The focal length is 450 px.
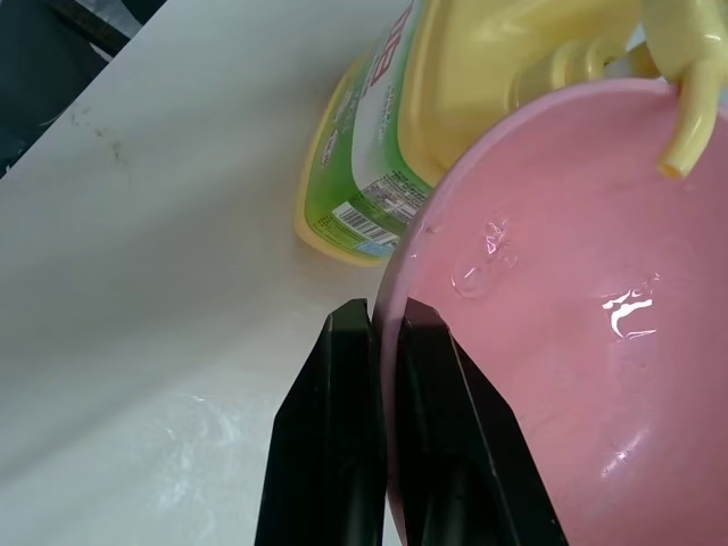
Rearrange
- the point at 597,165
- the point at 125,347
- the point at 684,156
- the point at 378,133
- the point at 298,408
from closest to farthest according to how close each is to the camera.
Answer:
the point at 298,408 → the point at 684,156 → the point at 597,165 → the point at 378,133 → the point at 125,347

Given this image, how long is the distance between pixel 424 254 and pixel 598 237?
7.8cm

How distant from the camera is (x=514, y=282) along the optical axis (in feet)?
0.425

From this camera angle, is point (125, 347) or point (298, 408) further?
point (125, 347)

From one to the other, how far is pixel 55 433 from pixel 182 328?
0.076 metres

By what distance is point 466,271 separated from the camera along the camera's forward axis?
12.1cm

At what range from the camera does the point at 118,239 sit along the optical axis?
0.237 metres

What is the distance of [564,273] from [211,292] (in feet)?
0.610

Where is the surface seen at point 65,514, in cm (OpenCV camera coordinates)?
(-14.0, 11.6, 21.2)

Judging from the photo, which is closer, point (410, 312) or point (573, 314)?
point (410, 312)

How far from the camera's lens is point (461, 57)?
0.128m

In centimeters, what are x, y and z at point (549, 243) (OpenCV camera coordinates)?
(5.5, -0.8, 12.8)

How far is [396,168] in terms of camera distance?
0.489ft

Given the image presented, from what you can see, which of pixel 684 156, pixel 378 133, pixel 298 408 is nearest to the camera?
pixel 298 408

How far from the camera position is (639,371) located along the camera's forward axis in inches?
5.67

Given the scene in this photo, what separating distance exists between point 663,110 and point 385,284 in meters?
0.072

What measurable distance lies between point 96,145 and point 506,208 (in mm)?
222

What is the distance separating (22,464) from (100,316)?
7.5 cm

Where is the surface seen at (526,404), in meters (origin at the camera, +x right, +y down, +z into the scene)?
(0.050, 0.040, 0.134)

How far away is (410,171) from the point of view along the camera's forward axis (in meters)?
0.146

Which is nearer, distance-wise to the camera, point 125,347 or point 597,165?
point 597,165

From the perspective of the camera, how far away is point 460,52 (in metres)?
0.128

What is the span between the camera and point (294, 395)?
67 mm
